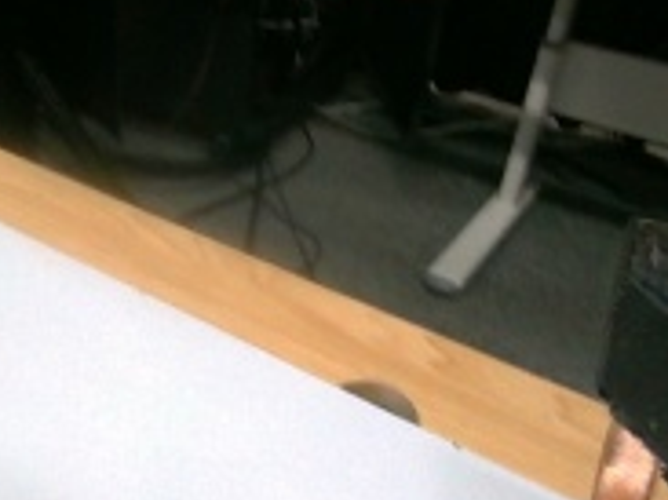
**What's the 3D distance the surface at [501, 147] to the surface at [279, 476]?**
about 1.87 m

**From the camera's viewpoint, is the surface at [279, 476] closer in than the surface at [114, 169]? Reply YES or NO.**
YES

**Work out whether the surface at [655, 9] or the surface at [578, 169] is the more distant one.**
the surface at [578, 169]

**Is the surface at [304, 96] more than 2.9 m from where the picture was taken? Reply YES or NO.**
NO

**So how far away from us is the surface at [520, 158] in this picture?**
about 1.78 m

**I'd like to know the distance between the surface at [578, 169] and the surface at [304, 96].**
about 0.70 m

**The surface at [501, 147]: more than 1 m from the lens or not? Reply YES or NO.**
YES

